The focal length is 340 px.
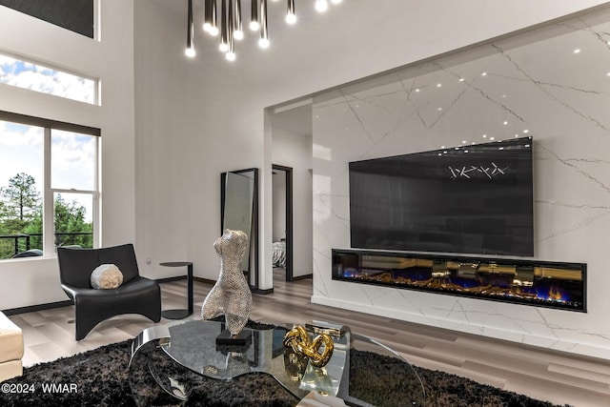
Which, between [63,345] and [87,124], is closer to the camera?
[63,345]

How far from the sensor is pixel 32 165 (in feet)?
14.4

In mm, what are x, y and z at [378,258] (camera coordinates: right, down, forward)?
(888, 664, 4113)

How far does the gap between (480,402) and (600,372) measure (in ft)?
4.00

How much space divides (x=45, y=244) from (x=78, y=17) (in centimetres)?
314

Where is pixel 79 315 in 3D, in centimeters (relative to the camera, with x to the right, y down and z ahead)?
(-214, 106, 324)

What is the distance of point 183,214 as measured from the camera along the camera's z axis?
646 centimetres

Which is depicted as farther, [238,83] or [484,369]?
[238,83]

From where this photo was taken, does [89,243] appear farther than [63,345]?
Yes

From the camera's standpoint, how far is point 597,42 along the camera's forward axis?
9.32ft

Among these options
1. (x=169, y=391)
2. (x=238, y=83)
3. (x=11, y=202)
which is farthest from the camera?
(x=238, y=83)

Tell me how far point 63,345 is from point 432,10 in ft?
15.9

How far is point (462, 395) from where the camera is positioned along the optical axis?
7.09ft

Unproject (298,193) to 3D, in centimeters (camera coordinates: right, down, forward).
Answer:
(-12, -19, 672)

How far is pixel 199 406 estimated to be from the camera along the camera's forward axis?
2016mm

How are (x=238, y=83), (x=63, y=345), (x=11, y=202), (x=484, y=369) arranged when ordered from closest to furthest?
(x=484, y=369)
(x=63, y=345)
(x=11, y=202)
(x=238, y=83)

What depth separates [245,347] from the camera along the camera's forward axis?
80.5 inches

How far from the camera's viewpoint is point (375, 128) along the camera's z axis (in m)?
4.13

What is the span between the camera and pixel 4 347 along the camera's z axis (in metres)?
2.18

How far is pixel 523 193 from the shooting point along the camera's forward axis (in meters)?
3.04

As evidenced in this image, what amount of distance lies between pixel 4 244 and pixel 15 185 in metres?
0.73

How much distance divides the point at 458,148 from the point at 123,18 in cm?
511

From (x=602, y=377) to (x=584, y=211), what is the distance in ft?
4.20
